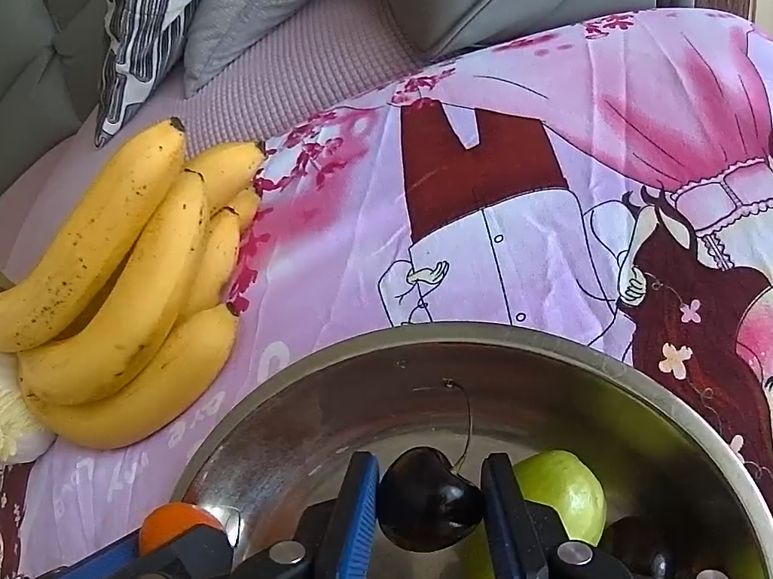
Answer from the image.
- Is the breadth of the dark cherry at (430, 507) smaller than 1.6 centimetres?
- Nope
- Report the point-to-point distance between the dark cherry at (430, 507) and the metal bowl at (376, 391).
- About 7.0 centimetres
